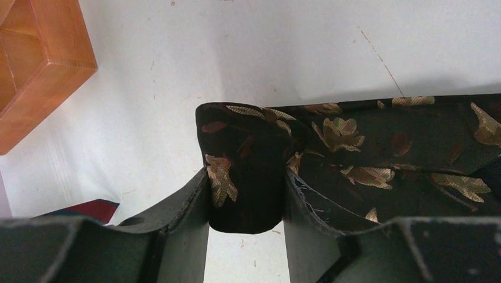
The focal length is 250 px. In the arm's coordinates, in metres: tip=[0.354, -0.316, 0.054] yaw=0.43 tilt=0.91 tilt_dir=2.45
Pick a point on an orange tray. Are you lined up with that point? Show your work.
Orange tray: at (47, 59)
Where the gripper would land if lowered vertically: (277, 161)
Error right in the image: about -0.225 m
Error up in the image: about 0.089 m
Image right, in the arm's axes = (cos(yaw), sin(yaw)) = (cos(0.43), sin(0.43)) = (0.909, 0.417)
Image up, in the arm's axes = (-sin(yaw), cos(yaw)) = (-0.417, 0.909)
Move = error right * image right + error up * image up = -0.225 * (0.909, 0.417) + 0.089 * (-0.417, 0.909) = (-0.242, -0.013) m
New position = tip + move = (0.354, -0.316) + (-0.242, -0.013) = (0.112, -0.329) m
Distance to move = sqrt((-0.242)^2 + (-0.013)^2) = 0.242 m
Lined up (within 0.02 m)? 0.242 >= 0.02, so no
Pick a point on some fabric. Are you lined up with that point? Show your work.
Fabric: at (391, 157)
Where the gripper would land if lowered vertically: (277, 161)
Error right in the image: about 0.074 m
Error up in the image: about 0.009 m
Image right, in the arm's axes = (cos(yaw), sin(yaw)) = (cos(0.43), sin(0.43)) = (0.909, 0.417)
Image up, in the arm's axes = (-sin(yaw), cos(yaw)) = (-0.417, 0.909)
Move = error right * image right + error up * image up = 0.074 * (0.909, 0.417) + 0.009 * (-0.417, 0.909) = (0.064, 0.039) m
New position = tip + move = (0.354, -0.316) + (0.064, 0.039) = (0.418, -0.277) m
Distance to move = sqrt(0.064^2 + 0.039^2) = 0.075 m
Lined up (within 0.02 m)? 0.075 >= 0.02, so no
